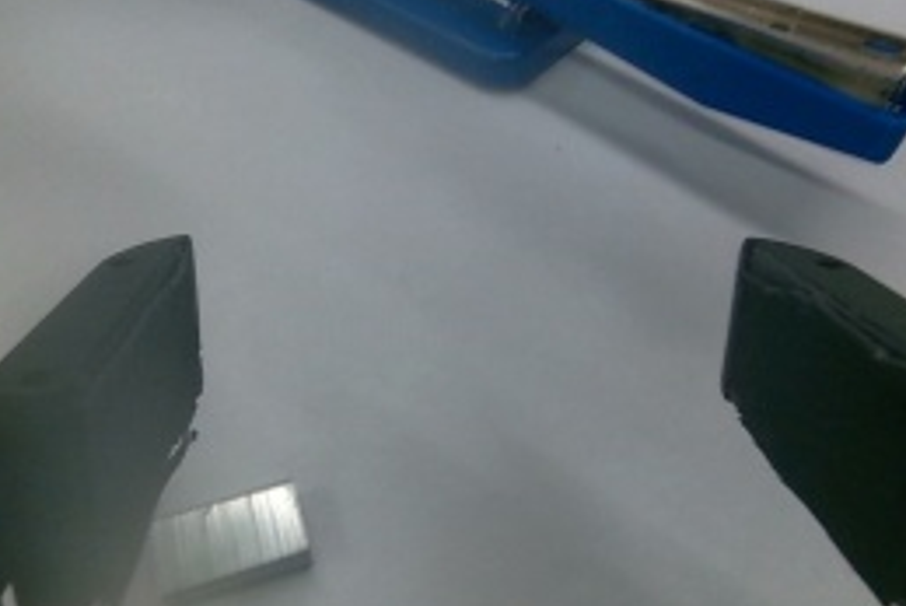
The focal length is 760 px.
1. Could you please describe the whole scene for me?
Two dark gripper fingers reach in from the left and right sides over a plain, whitish-grey surface. A blue stapler with metal parts is partly visible at the top right, casting a soft shadow. A shiny silver strip of staples lies at the lower left, partly hidden by the left finger.
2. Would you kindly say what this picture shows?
The picture shows a gripper's two dark fingers over a pale surface, with a strip of silver staples and part of a blue stapler in view.
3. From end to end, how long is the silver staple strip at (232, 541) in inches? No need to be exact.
1
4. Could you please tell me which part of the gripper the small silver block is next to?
The left gripper finger.
